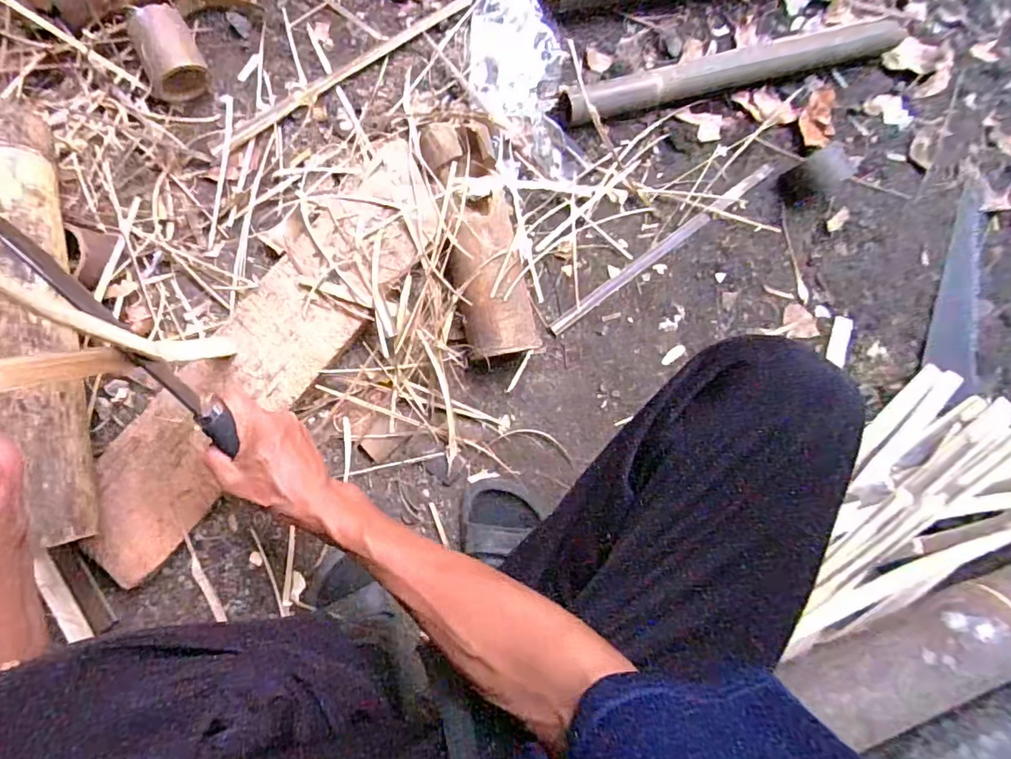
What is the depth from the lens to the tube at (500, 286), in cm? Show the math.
Opposite edges: (470, 206), (507, 355)
Real size across the view ≈ 18.1 cm
Apparent size = √((507 - 470)² + (355 - 206)²) = 154 px
Focal length ≈ 520 px
Depth = focal length × real size / apparent size = 520 × 18.1 / 154 = 61.1 cm
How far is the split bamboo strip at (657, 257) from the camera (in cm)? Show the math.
Opposite edges: (552, 332), (773, 167)
Real size across the view ≈ 36.3 cm
Apparent size = √((773 - 552)² + (332 - 167)²) = 276 px
Depth = focal length × real size / apparent size = 520 × 36.3 / 276 = 68.4 cm
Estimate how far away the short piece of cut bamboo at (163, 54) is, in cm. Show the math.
Opposite edges: (150, 4), (188, 102)
Real size across the view ≈ 12.5 cm
Apparent size = √((188 - 150)² + (102 - 4)²) = 105 px
Depth = focal length × real size / apparent size = 520 × 12.5 / 105 = 61.9 cm
